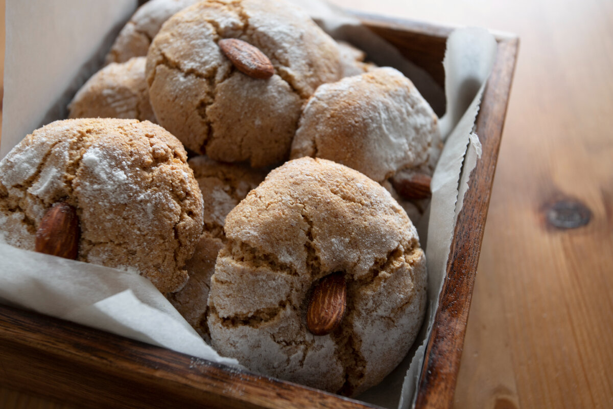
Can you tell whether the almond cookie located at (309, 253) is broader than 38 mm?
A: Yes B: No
A
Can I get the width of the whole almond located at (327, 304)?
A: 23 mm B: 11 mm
B
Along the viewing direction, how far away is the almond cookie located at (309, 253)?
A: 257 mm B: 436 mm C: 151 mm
A
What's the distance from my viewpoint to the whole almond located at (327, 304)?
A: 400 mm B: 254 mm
B
